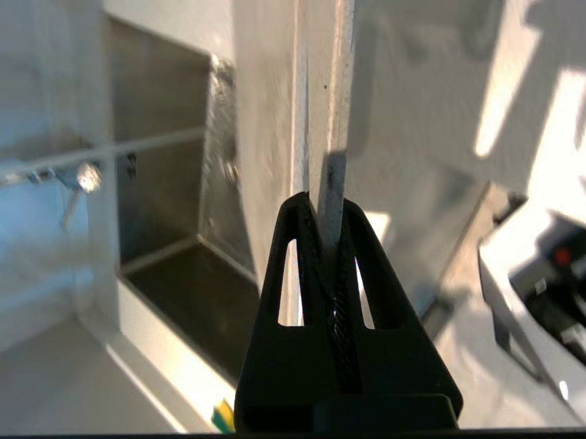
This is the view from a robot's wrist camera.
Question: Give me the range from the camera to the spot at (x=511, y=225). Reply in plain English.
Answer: Roughly 95.5 centimetres from the viewpoint.

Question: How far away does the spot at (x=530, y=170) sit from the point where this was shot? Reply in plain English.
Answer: Roughly 29.5 centimetres.

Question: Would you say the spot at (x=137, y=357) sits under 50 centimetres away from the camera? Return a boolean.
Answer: false

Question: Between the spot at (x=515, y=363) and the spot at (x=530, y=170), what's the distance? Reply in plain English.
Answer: Looks like 98.4 centimetres.

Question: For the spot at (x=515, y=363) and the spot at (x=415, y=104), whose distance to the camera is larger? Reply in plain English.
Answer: That's the spot at (x=515, y=363).

